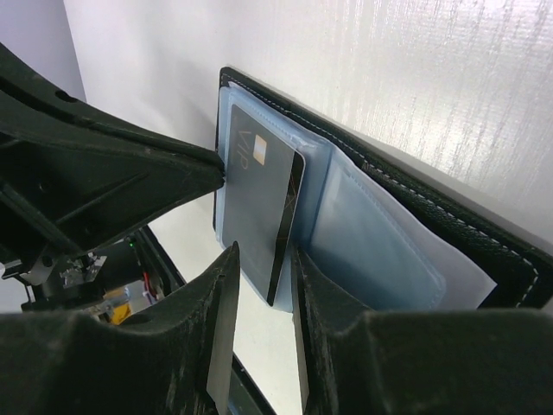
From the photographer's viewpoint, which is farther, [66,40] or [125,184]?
[66,40]

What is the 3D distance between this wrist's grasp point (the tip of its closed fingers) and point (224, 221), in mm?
53

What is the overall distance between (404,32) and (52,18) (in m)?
0.644

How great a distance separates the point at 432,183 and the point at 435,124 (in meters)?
0.016

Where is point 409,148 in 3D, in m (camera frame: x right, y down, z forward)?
(0.038, -0.018, 0.098)

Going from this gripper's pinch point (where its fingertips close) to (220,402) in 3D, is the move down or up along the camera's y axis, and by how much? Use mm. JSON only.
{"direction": "down", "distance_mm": 36}

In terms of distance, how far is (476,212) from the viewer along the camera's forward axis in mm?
87

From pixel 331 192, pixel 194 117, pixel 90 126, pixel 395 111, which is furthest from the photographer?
pixel 194 117

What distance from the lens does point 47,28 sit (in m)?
0.534

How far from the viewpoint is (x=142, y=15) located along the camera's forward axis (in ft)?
0.812

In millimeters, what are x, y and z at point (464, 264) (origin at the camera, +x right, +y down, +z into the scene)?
(47, 14, 85)

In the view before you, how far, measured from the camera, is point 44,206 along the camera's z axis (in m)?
0.156

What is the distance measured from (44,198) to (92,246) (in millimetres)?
32

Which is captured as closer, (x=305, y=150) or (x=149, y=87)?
(x=305, y=150)

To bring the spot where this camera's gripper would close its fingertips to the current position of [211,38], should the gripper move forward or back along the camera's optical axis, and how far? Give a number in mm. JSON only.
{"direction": "forward", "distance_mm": 25}

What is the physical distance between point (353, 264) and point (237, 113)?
0.280 ft

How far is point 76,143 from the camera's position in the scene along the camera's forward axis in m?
0.145

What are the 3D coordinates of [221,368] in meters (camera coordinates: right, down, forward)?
(-0.017, 0.047, 0.099)

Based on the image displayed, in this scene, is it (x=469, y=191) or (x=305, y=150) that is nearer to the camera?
(x=469, y=191)

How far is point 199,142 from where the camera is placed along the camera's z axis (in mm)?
223

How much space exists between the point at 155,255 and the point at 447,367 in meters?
0.428

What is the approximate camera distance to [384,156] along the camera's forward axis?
0.106 m

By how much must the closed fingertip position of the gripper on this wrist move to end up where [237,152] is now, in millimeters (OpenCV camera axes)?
(-14, -47, 13)

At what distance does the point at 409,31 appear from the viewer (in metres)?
0.089

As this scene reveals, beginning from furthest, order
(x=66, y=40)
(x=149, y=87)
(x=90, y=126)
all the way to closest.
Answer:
1. (x=66, y=40)
2. (x=149, y=87)
3. (x=90, y=126)

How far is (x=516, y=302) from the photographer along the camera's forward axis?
7.9 centimetres

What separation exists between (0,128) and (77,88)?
0.555 m
